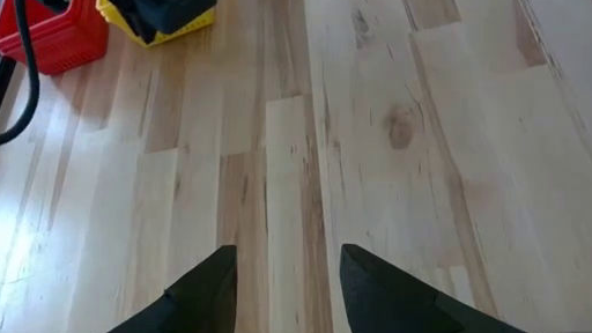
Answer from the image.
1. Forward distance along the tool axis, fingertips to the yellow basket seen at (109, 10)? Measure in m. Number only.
0.332
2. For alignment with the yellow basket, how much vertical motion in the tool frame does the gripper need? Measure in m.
up: 0.107
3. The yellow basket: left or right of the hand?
left
